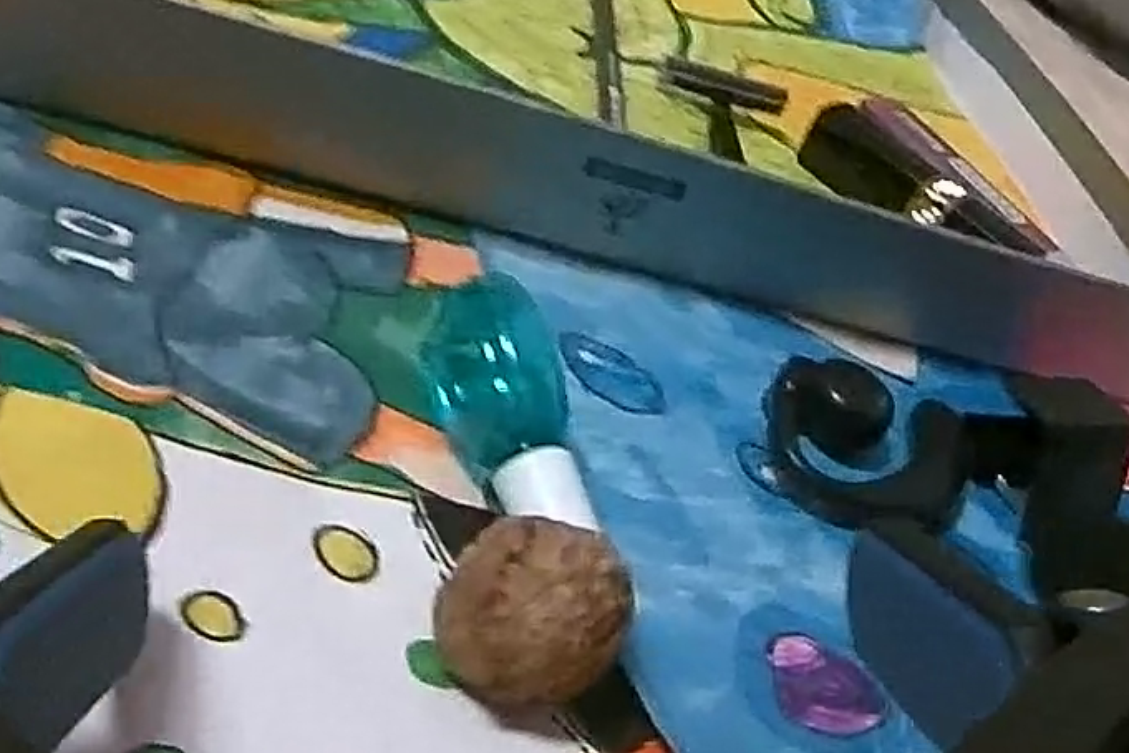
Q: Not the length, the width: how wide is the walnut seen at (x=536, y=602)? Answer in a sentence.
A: The real width of the walnut seen at (x=536, y=602) is roughly 27 mm.
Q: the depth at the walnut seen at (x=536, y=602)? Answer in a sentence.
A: The image puts the walnut seen at (x=536, y=602) at a depth of 170 mm.
